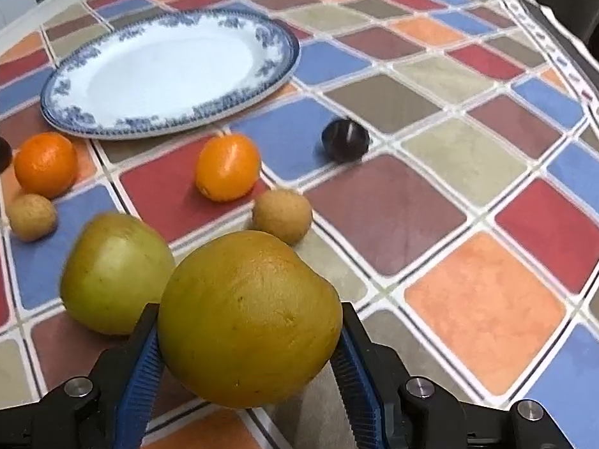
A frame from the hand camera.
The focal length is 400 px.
1. Set the gripper width for the large yellow-green pear: how wide is it in m? Roughly is fine.
0.05
2. depth from camera for the large yellow-green pear
Give it in m. Roughly is fine.
0.09
